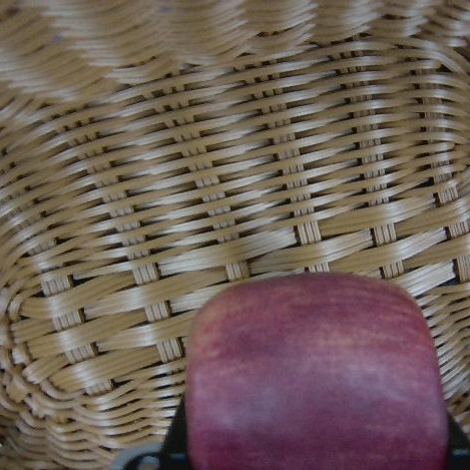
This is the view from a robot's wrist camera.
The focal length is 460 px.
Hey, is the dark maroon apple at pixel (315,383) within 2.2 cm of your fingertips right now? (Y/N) N
